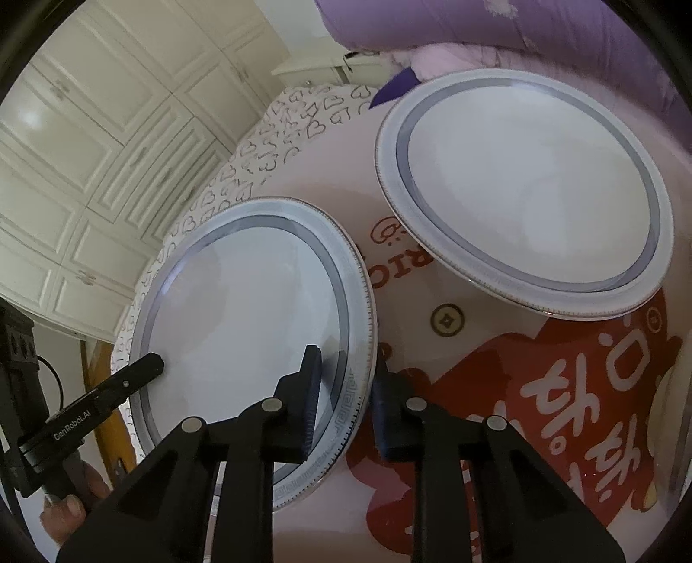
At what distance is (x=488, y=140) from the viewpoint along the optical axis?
145 millimetres

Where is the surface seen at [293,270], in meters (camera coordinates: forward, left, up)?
(0.153, 0.028, 0.009)

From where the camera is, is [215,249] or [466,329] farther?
[215,249]

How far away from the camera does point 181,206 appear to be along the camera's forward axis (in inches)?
54.75

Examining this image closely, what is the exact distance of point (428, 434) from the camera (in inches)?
2.50

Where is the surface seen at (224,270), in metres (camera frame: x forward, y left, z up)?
(0.176, 0.083, 0.011)

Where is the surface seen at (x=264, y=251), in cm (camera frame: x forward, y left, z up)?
(16.5, 4.9, 2.2)

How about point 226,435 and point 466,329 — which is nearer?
point 226,435

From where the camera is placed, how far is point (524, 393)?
93mm

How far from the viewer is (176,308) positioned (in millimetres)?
179

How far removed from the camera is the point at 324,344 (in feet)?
0.419

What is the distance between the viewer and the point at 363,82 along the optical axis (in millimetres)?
851

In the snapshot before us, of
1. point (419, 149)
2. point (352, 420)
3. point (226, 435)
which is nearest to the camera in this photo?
point (226, 435)

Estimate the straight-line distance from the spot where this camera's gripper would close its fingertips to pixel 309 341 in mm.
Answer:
20

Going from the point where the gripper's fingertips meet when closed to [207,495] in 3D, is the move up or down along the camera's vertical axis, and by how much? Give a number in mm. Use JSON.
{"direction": "down", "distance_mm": 19}

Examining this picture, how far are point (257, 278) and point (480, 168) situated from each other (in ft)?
0.526

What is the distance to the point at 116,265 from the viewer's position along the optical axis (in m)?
1.193

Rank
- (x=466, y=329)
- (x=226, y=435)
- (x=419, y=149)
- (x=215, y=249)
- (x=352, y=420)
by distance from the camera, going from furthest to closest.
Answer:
1. (x=215, y=249)
2. (x=419, y=149)
3. (x=466, y=329)
4. (x=352, y=420)
5. (x=226, y=435)

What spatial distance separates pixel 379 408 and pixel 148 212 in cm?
169.8

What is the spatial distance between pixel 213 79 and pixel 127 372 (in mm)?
1653

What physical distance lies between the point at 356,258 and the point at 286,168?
0.136m

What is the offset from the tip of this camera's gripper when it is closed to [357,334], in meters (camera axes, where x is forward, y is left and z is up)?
(-0.020, -0.006, 0.017)

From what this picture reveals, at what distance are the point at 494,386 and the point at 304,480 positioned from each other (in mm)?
94

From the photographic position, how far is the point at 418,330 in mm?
125

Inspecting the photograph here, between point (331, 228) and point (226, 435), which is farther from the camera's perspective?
point (331, 228)

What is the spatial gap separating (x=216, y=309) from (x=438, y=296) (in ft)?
0.472

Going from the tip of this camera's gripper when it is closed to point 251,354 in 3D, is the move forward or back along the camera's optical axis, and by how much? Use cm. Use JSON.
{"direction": "forward", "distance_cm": 2.3}
